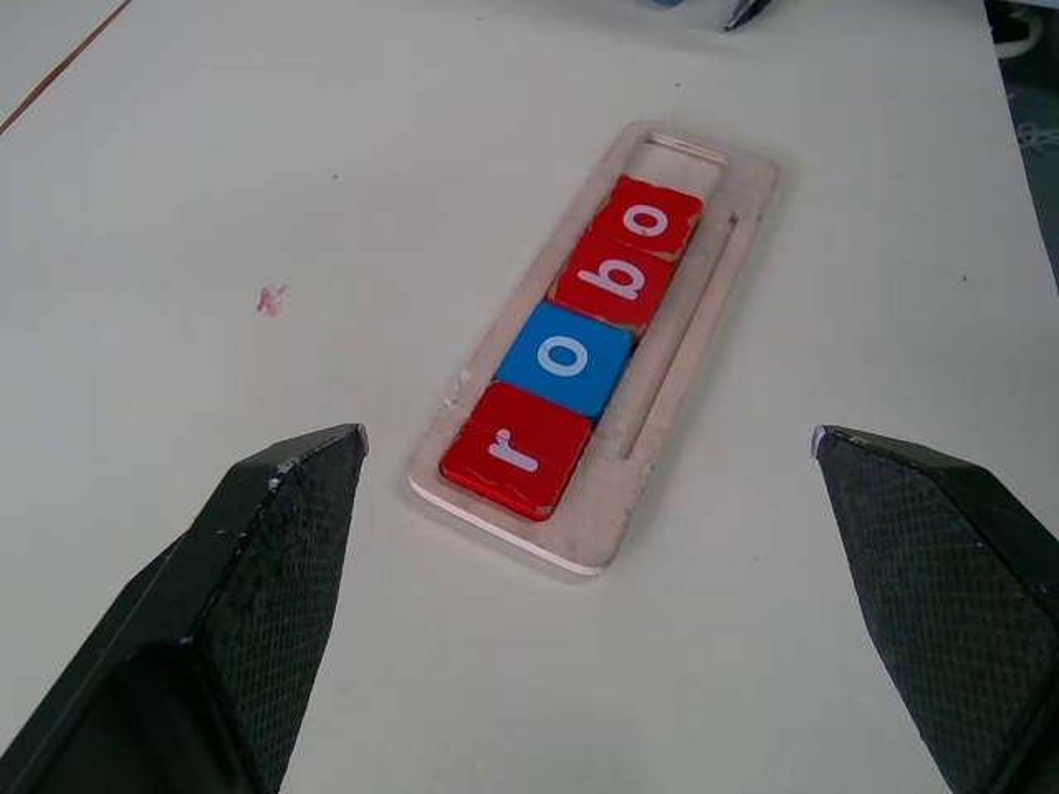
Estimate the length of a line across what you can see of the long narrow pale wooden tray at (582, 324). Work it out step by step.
Actual span ≈ 6.1 cm
Endpoints: (515, 292), (692, 377)
Span in pixels = √((692 - 515)² + (377 - 292)²) = 196 px
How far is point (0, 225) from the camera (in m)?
0.213
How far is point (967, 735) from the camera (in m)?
0.070
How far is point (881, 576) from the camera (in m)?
0.086
